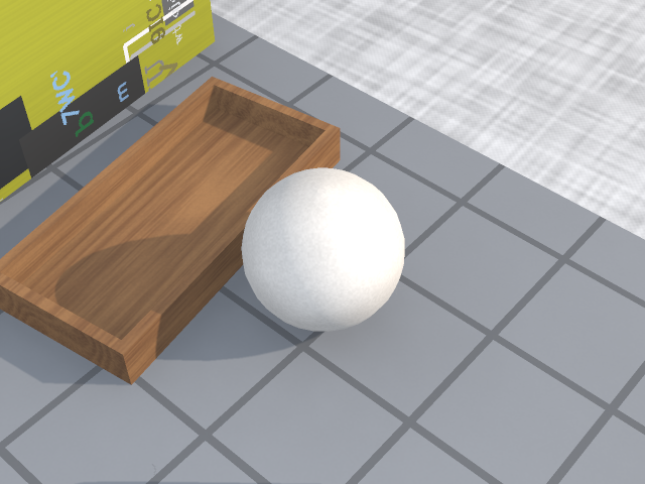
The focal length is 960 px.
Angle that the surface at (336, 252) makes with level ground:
48°
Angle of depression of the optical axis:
47°
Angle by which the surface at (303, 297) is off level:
77°
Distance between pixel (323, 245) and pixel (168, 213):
74 millimeters
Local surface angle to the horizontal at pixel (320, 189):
4°
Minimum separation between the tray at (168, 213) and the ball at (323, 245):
7 millimeters
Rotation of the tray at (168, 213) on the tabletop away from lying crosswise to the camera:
57°
